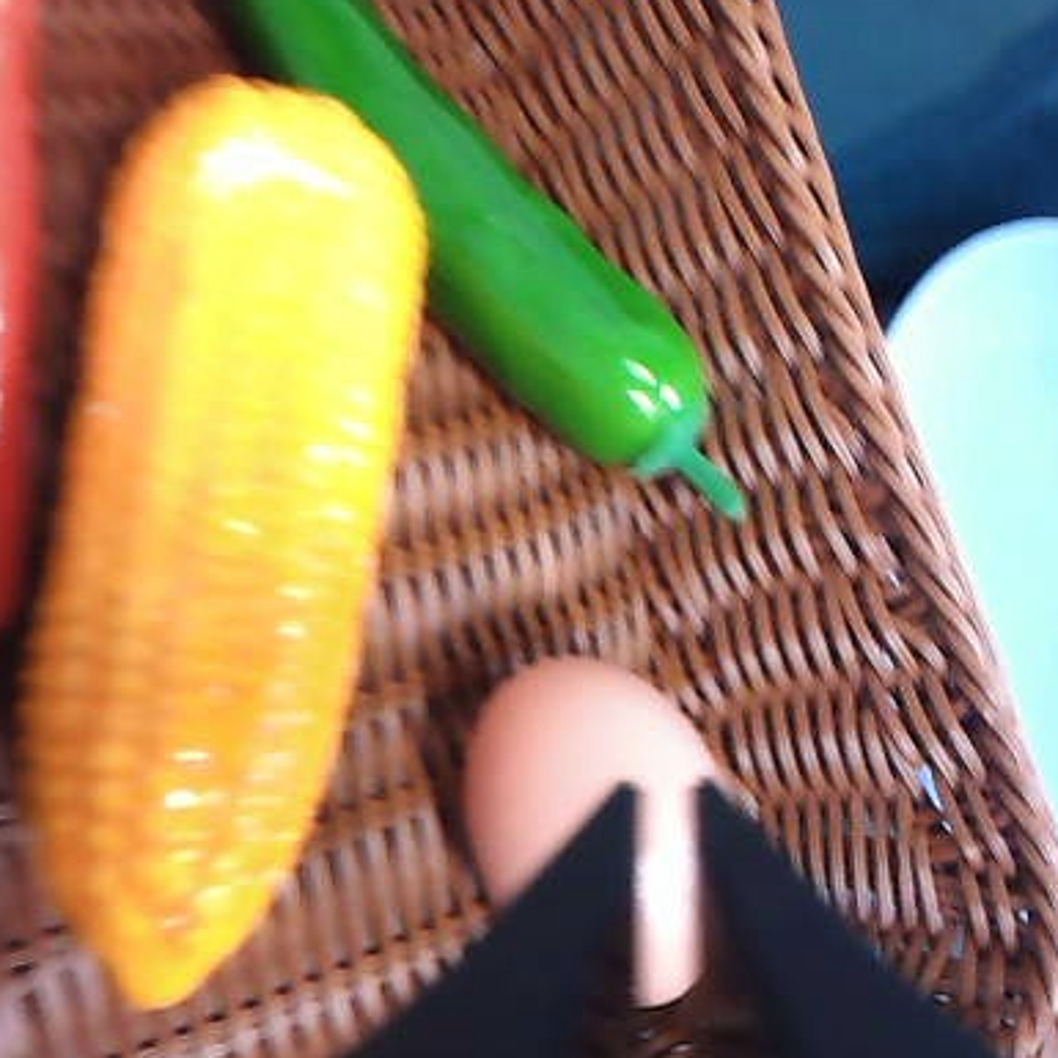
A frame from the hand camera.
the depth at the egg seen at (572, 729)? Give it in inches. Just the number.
8
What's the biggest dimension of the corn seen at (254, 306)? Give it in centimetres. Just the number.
14
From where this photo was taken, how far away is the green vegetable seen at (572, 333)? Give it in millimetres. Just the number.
232
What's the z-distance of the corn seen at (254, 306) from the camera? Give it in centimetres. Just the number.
19
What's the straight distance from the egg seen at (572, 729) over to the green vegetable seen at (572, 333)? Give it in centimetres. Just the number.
7
